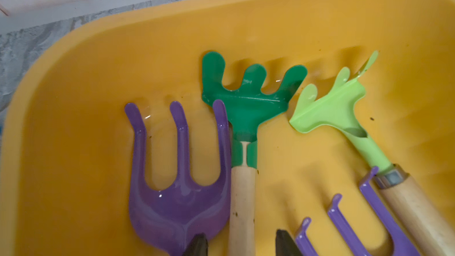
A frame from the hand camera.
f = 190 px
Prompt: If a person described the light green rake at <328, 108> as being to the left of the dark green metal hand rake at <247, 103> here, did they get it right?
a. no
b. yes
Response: a

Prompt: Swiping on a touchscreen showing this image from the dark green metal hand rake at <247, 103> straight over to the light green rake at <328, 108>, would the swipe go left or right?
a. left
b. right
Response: b

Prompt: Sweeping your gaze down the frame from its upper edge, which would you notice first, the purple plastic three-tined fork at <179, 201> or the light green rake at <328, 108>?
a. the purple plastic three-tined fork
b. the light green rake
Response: b

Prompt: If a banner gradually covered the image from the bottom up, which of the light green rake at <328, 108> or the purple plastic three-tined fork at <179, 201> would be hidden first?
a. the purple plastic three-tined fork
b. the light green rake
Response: a

